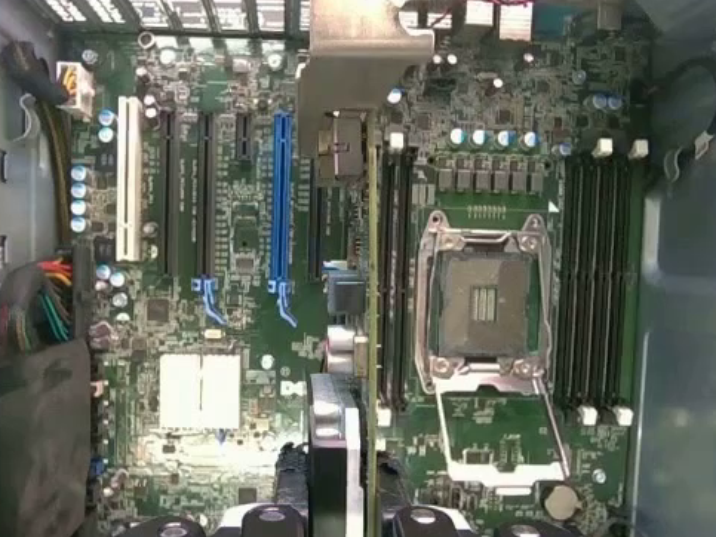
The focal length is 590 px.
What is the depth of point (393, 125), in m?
0.323
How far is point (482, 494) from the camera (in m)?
0.338
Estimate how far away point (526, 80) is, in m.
0.324
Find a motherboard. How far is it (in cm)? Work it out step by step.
Position in the image: (226, 255)
Edge pixels: (96, 275), (634, 277)
Size in the image = √((634 − 96)² + (277 − 275)²) = 538 px
Actual size ≈ 30.2 cm
Depth = focal length × actual size ÷ size in the image = 590 × 30.2 ÷ 538 = 33.1 cm
